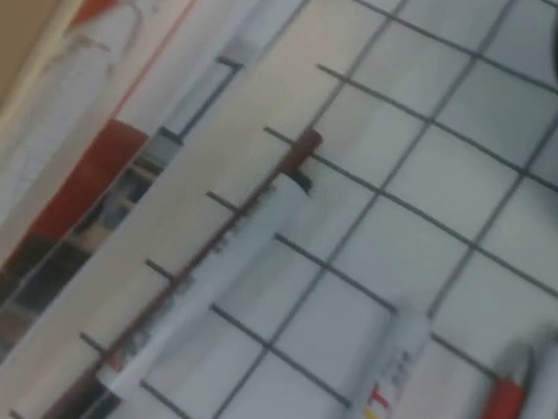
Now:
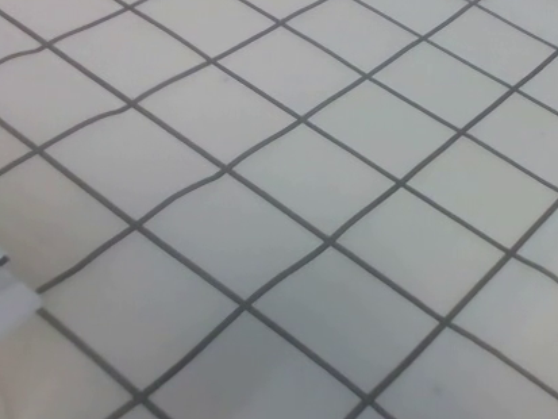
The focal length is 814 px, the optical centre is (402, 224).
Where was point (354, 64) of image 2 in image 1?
out of view
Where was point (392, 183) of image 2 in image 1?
out of view
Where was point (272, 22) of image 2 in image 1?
out of view
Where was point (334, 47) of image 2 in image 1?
out of view
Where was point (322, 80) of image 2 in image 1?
out of view
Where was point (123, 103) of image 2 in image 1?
out of view
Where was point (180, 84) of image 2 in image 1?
out of view
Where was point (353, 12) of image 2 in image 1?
out of view
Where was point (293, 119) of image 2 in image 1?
out of view
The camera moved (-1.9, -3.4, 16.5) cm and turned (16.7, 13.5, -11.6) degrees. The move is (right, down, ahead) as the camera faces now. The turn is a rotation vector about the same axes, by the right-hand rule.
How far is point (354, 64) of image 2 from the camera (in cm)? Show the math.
In image 1: out of view, so can't triangulate
Depth ~ 35.4 cm
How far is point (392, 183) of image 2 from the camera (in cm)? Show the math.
In image 1: out of view, so can't triangulate
Depth ~ 30.5 cm
